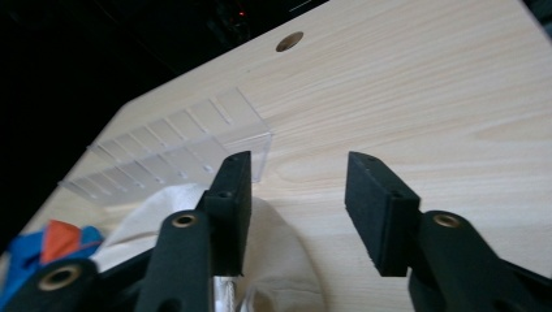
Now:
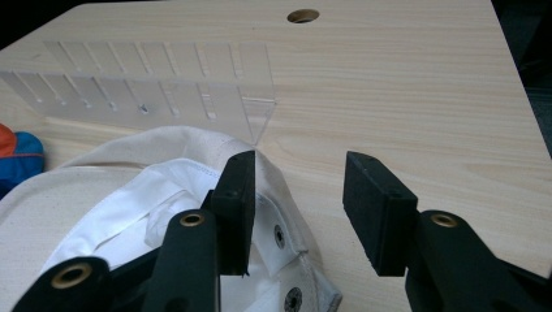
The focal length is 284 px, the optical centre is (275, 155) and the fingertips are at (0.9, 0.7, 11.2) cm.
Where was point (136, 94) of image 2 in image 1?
[148, 169]
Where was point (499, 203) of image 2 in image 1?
[524, 167]
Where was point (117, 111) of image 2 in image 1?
[145, 187]
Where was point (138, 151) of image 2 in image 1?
[144, 221]
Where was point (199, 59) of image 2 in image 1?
[194, 120]
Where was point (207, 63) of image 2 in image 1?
[202, 121]
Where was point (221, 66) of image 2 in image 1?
[214, 120]
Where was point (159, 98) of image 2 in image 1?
[165, 167]
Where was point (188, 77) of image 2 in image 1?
[192, 139]
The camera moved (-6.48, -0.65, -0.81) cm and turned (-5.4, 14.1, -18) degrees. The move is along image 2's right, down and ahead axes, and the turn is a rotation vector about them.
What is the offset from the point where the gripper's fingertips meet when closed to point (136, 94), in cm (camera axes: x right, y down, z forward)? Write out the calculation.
Match in image 1: (148, 169)
Lens distortion: small
Corrected for the turn = (148, 169) rotated by (5.4, -14.1, 18) degrees = (58, 84)
Shift in x = 58 - 136 = -78 px
Pixels from centre = 58 - 275 = -217 px
Depth = (focal length × move right - pixels from centre × move ahead) / shift = (284 × (-6.48) - (-217) × (-0.81)) / (-78) = (-1840.32 - 175.77) / (-78) = -2016.09 / (-78) = 25.8 cm
Right of the camera ≈ -12.8 cm
Down from the camera ≈ -5.7 cm
Offset = (right, down, depth) - fingertips = (-12.8, -5.7, 25.8) - (0.9, 0.7, 11.2) = (-13.7, -6.4, 14.6) cm
Would closing now pinch that exact spot? no
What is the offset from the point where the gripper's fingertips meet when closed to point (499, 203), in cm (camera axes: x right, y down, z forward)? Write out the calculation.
Match in image 1: (524, 167)
Lens distortion: small
Corrected for the turn = (524, 167) rotated by (5.4, -14.1, 18) degrees = (411, 195)
Shift in x = 411 - 499 = -88 px
Pixels from centre = 411 - 275 = 136 px
Depth = (focal length × move right - pixels from centre × move ahead) / shift = (284 × (-6.48) - 136 × (-0.81)) / (-88) = (-1840.32 - (-110.16)) / (-88) = -1730.16 / (-88) = 19.7 cm
Right of the camera ≈ 15.7 cm
Down from the camera ≈ 3.4 cm
Offset = (right, down, depth) - fingertips = (15.7, 3.4, 19.7) - (0.9, 0.7, 11.2) = (14.8, 2.7, 8.5) cm
Would closing now pinch that exact spot? no
